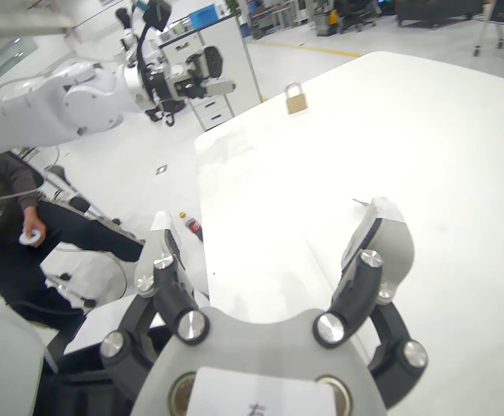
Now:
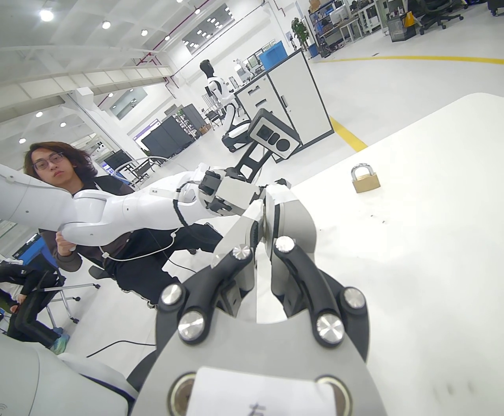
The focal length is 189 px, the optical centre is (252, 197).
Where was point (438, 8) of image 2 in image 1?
[357, 12]
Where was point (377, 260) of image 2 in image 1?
[305, 149]
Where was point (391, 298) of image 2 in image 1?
[316, 166]
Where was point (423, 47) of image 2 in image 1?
[342, 44]
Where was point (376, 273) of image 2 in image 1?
[304, 156]
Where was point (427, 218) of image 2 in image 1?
[339, 120]
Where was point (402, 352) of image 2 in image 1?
[327, 192]
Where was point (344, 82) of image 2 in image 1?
[273, 65]
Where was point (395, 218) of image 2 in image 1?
[317, 124]
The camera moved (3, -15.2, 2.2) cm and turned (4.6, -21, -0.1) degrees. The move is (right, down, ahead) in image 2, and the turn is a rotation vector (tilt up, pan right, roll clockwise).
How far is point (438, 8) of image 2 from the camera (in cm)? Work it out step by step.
In image 1: (357, 12)
Lens distortion: too large to triangulate
Estimated depth ≈ 244.7 cm
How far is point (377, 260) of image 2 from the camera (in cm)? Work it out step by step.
In image 1: (305, 149)
Lens distortion: small
With the camera's turn undone = (305, 149) rotated by (-4.6, 21, 0.1) degrees = (391, 157)
Disparity in y = 157 − 260 = -103 px
Pixels from centre = 157 − 197 = -40 px
Depth = (focal length × move down − pixels from centre × move ahead) ÷ disparity = (189 × (-15.2) − (-40) × 2.2) ÷ (-103) = (-2872.8 − (-88)) ÷ (-103) = -2784.8 ÷ (-103) = 27.0 cm
